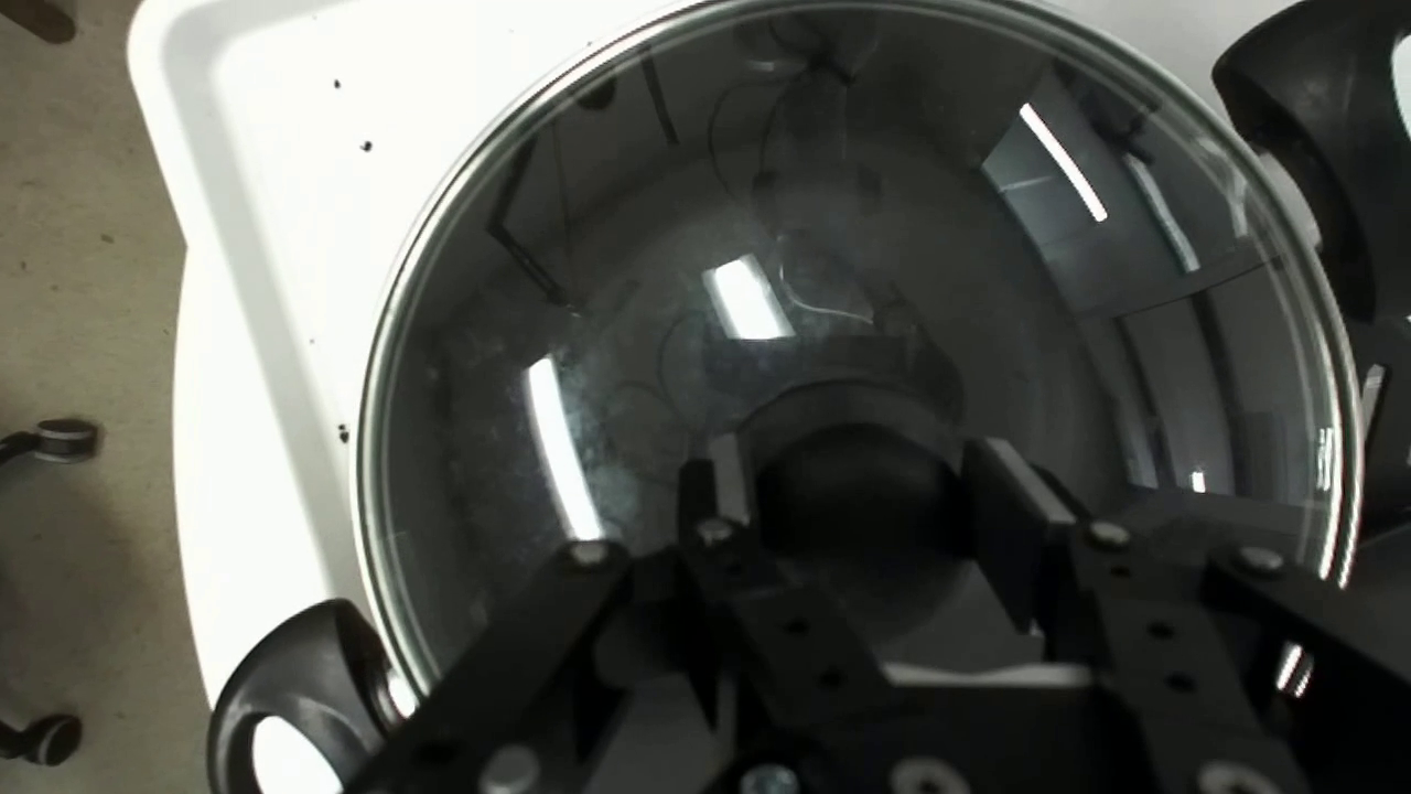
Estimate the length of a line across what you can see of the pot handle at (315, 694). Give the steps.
True span: about 4.8 cm
Endpoints: (216, 704), (388, 687)
Apparent span = sqrt((388 - 216)^2 + (704 - 687)^2) = 173 px
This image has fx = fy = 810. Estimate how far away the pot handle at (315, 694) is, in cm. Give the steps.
Depth = focal length * true span / apparent span = 810 * 4.8 / 173 = 22.5 cm
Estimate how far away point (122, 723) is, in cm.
119.7
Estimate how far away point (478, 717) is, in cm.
8.7
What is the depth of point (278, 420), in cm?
31.5
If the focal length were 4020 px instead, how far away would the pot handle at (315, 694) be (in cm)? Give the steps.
Depth = focal length * true span / apparent span = 4020 * 4.8 / 173 = 111.5 cm
